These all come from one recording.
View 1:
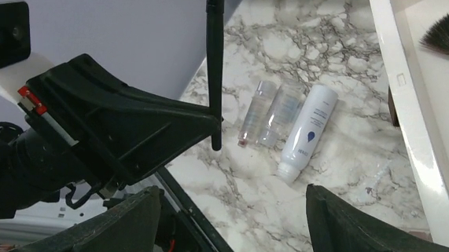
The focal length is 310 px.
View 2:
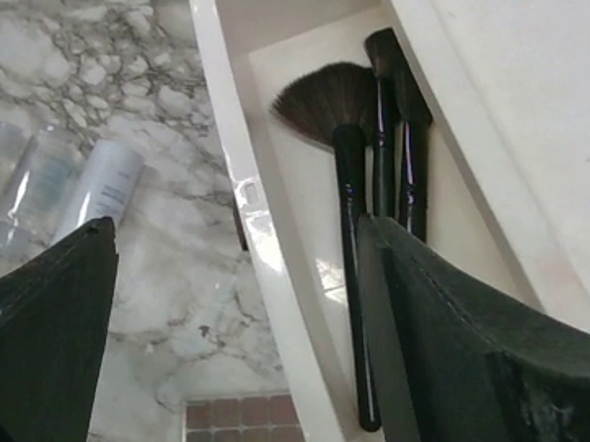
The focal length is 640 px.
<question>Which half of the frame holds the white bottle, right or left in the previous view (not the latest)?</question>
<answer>right</answer>
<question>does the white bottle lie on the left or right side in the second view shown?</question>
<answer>left</answer>
